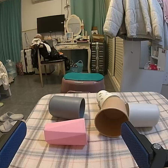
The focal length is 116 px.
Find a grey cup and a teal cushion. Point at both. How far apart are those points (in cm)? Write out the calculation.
Grey cup: at (66, 107), depth ≈ 32.3 cm
Teal cushion: at (84, 76), depth ≈ 87.7 cm
Difference across the image ≈ 17.5 cm
Depth difference = 87.7 − 32.3 = 55.4 cm
Distance = √(difference across the image² + depth difference²) = √(17.5² + 55.4²) = 58.1 cm
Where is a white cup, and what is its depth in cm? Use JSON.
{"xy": [143, 115], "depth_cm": 25.8}
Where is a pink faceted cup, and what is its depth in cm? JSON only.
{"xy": [65, 132], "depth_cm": 23.3}
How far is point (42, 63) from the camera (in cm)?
181.6
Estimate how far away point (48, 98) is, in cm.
48.4
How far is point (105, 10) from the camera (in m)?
2.157
